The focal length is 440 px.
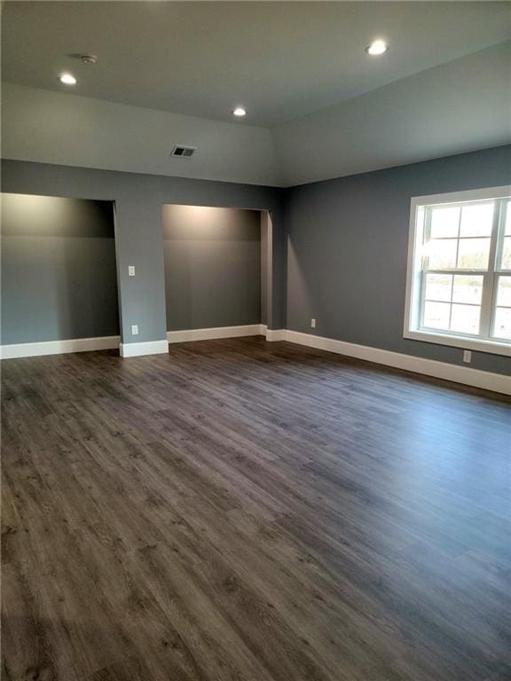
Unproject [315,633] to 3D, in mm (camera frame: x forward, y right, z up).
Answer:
(1640, 226, -1104)

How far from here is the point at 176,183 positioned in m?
6.23

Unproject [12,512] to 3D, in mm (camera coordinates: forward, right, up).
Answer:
(2451, -1366, -967)

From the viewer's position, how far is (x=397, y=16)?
111 inches

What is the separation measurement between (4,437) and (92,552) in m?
1.82

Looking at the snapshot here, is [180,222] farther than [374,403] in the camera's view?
Yes

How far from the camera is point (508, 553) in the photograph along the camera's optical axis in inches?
82.6

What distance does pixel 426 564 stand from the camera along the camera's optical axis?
202cm

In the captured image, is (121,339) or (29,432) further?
(121,339)

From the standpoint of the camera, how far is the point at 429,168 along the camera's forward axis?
4957 millimetres

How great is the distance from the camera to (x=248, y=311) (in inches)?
313

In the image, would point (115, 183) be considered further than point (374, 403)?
Yes

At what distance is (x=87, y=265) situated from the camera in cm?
646

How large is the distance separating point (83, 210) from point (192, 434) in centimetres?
436

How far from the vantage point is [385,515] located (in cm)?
240

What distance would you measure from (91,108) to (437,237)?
13.4ft

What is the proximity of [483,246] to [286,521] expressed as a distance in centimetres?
377

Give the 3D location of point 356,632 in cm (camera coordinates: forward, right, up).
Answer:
(165, 38, -111)

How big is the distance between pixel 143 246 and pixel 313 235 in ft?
8.37

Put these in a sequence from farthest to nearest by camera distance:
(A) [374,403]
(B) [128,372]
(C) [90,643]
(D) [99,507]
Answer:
(B) [128,372]
(A) [374,403]
(D) [99,507]
(C) [90,643]

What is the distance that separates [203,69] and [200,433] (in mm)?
3033

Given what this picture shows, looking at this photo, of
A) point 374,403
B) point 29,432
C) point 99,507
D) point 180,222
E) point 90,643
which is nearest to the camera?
point 90,643

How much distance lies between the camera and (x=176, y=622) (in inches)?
66.9
